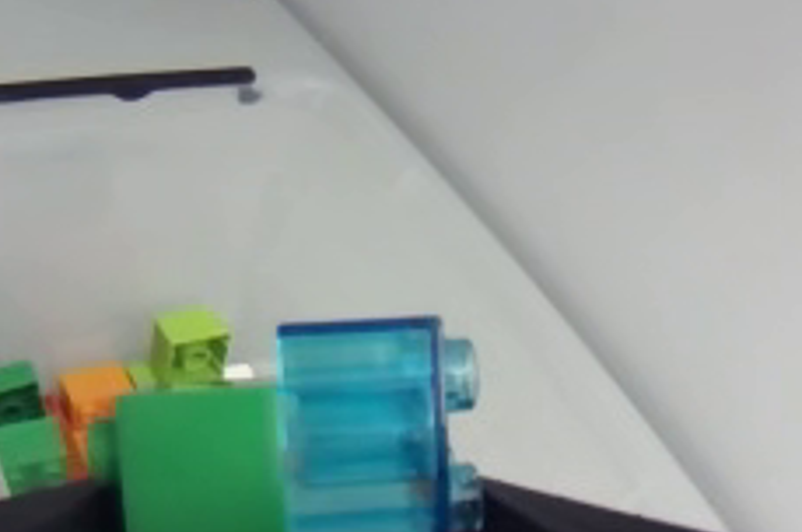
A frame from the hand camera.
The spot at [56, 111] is 175 millimeters above the tabletop.
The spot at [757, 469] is 37 millimeters above the tabletop.
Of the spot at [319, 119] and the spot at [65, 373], the spot at [319, 119] is higher.
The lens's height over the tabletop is 341 millimeters.
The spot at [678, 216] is 116 millimeters above the tabletop.
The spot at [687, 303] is 76 millimeters above the tabletop.
